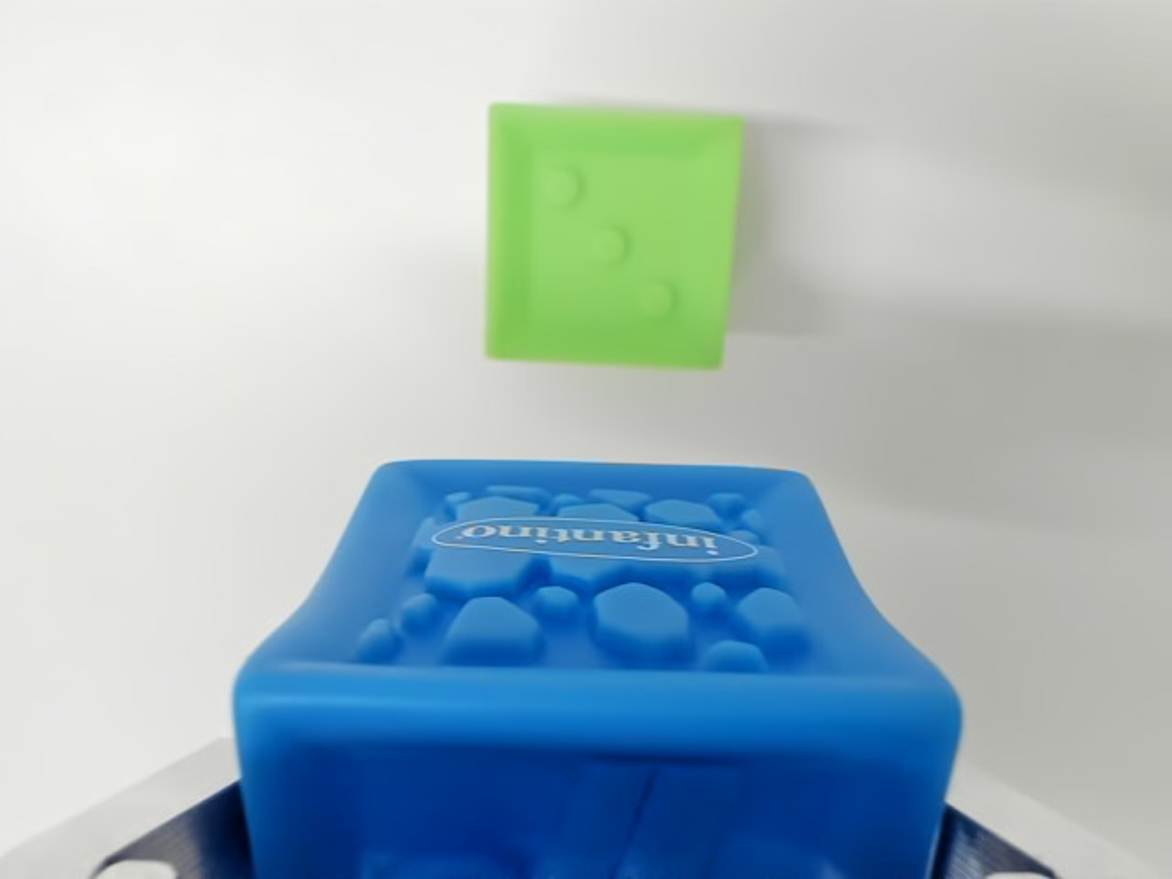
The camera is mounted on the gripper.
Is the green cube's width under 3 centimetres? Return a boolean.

false

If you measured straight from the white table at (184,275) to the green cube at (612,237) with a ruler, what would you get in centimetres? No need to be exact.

Approximately 13 centimetres.

